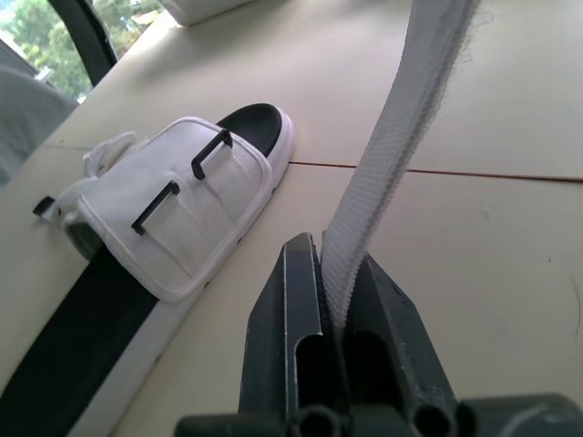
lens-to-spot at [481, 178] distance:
16.6 cm
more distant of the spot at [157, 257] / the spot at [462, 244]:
the spot at [157, 257]
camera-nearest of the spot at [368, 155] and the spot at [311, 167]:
the spot at [368, 155]
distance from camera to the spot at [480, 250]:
14.8 cm
